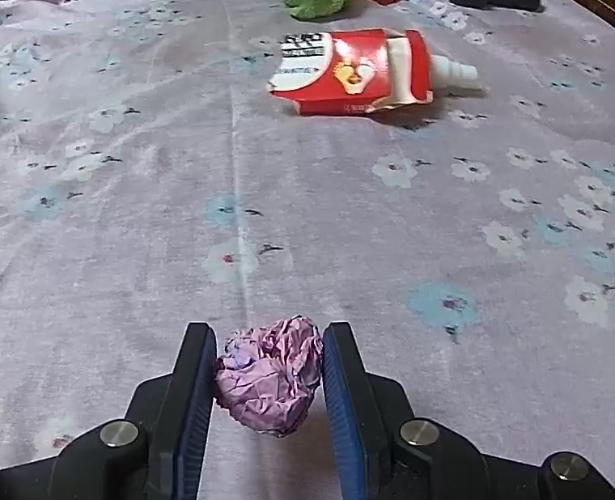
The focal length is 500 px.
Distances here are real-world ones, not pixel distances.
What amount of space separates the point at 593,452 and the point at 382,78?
21.5 cm

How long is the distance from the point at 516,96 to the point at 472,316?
199mm

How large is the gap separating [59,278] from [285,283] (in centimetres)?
9.1

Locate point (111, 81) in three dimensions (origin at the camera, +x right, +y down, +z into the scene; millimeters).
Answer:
(-133, -114, 306)

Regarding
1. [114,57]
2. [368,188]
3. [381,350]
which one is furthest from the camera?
[114,57]

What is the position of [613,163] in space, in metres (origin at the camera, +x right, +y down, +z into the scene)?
(0.187, -0.048, 0.258)

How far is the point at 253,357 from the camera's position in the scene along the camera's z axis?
0.108 m

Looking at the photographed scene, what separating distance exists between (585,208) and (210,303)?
189mm

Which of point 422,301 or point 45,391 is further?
point 422,301

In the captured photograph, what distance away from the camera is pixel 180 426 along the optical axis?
79mm

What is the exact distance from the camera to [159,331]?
0.169m

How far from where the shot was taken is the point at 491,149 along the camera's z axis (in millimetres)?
260

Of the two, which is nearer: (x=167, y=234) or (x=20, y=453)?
(x=20, y=453)

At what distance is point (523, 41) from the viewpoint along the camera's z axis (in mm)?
370

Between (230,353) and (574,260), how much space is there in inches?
6.54

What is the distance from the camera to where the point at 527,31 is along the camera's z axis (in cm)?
39.3

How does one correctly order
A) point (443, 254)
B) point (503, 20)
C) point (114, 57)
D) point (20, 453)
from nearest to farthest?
point (20, 453) → point (443, 254) → point (114, 57) → point (503, 20)

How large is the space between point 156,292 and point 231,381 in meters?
0.086

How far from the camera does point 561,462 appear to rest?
2.77 inches

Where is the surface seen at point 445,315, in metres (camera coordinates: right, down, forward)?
(0.051, 0.025, 0.180)

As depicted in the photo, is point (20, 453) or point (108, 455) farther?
point (20, 453)

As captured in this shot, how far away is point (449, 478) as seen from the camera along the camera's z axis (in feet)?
0.226

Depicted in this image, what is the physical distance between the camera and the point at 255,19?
0.392m
